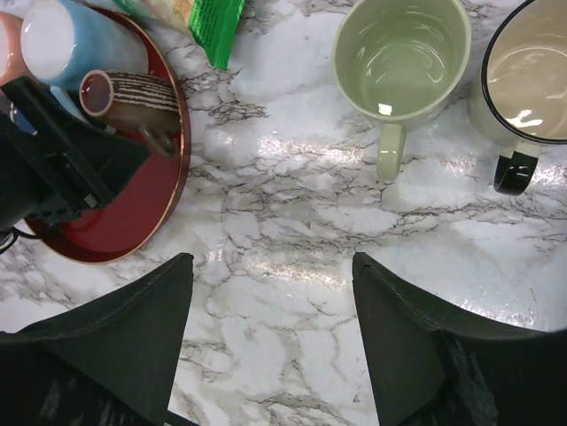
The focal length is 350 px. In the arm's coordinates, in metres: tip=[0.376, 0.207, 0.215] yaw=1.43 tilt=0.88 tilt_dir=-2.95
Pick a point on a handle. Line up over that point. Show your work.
Handle: at (392, 137)
Going straight down, the gripper lands at: (353, 223)
Gap right in the picture ≈ 0.041 m
Gap up in the picture ≈ 0.067 m
Picture right, in the arm's axes = (cos(yaw), sin(yaw)) = (cos(1.43), sin(1.43)) = (0.140, 0.990)
Picture up, in the arm's axes = (-sin(yaw), cos(yaw)) = (-0.990, 0.140)
Move = gap right · picture right + gap up · picture up = 0.041 · (0.140, 0.990) + 0.067 · (-0.990, 0.140) = (-0.061, 0.050) m
New position = tip + move = (0.376, 0.207) + (-0.061, 0.050) = (0.315, 0.257) m
Length of the move = √((-0.061)² + 0.050²) = 0.079 m
Already lined up (within 0.02 m)? 0.079 ≥ 0.02, so no
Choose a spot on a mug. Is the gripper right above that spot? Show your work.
Mug: at (400, 51)
Going straight down, the gripper lands at: (353, 223)
Gap right in the picture ≈ 0.042 m
Gap up in the picture ≈ 0.153 m
Picture right, in the arm's axes = (cos(yaw), sin(yaw)) = (cos(1.43), sin(1.43)) = (0.140, 0.990)
Picture up, in the arm's axes = (-sin(yaw), cos(yaw)) = (-0.990, 0.140)
Move = gap right · picture right + gap up · picture up = 0.042 · (0.140, 0.990) + 0.153 · (-0.990, 0.140) = (-0.146, 0.063) m
New position = tip + move = (0.376, 0.207) + (-0.146, 0.063) = (0.230, 0.270) m
Length of the move = √((-0.146)² + 0.063²) = 0.159 m
Lined up (within 0.02 m)? 0.159 ≥ 0.02, so no
